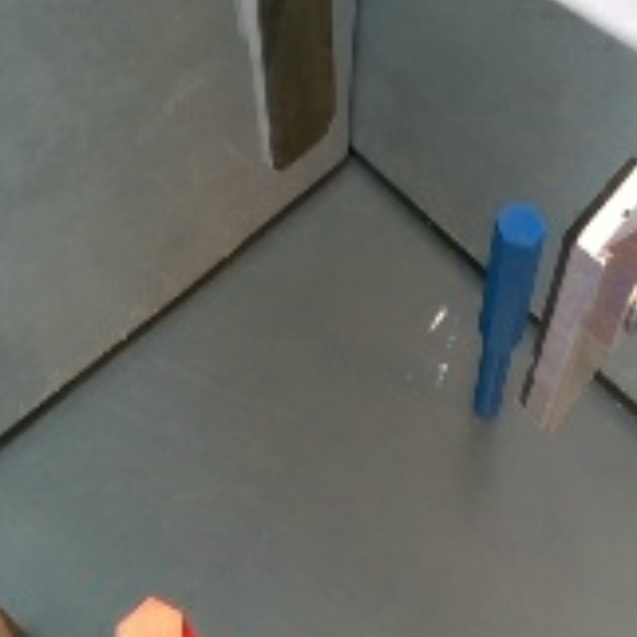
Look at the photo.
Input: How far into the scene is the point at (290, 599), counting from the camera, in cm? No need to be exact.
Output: 29 centimetres
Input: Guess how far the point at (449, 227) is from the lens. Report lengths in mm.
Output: 400 millimetres
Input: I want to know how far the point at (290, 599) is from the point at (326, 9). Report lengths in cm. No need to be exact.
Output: 21 centimetres
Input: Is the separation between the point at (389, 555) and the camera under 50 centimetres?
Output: yes
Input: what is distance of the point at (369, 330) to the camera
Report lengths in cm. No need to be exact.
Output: 37 centimetres
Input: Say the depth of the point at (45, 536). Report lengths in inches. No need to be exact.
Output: 13 inches
